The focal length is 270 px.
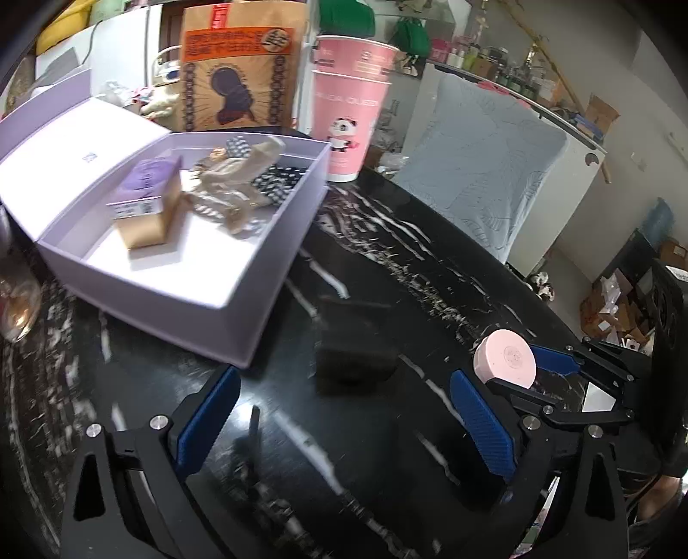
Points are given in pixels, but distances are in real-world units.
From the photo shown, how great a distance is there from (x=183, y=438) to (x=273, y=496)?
7.5 centimetres

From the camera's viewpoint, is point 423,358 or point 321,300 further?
point 423,358

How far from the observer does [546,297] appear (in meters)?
1.269

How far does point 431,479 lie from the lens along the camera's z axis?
0.118 metres

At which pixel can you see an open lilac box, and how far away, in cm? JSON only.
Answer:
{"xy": [181, 297], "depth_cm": 10.3}

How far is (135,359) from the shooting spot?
0.432 feet

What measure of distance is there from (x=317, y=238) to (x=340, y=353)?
131mm

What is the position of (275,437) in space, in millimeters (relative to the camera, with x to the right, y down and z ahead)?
(-37, 80, 124)

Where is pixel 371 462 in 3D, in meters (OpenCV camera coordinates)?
(0.015, 0.094, 0.122)

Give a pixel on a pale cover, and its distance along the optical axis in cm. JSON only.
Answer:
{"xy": [486, 172], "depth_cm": 62.6}

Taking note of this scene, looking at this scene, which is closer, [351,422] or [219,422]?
[219,422]

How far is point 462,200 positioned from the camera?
68.5 cm

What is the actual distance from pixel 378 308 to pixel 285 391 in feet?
0.236

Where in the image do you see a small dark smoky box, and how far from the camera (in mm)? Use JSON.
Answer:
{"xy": [355, 344], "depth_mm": 129}

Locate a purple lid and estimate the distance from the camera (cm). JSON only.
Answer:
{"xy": [148, 207], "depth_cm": 15.6}

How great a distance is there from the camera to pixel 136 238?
0.175 meters

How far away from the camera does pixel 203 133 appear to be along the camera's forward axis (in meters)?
0.245

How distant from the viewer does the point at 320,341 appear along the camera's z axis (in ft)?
0.414

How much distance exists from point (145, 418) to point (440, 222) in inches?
12.89

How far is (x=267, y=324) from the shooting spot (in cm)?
16.8

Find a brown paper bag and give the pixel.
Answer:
[239,69]
